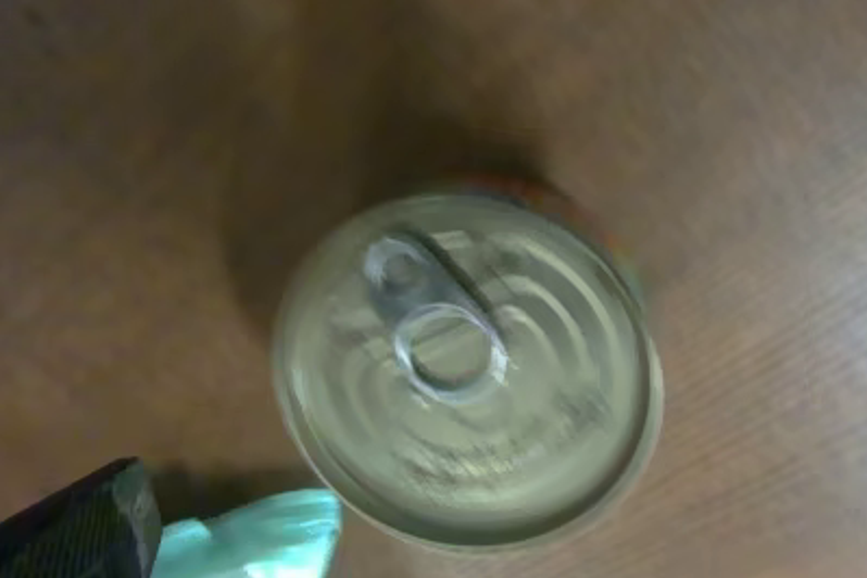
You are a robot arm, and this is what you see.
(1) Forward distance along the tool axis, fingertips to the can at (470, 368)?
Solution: 4.2 centimeters
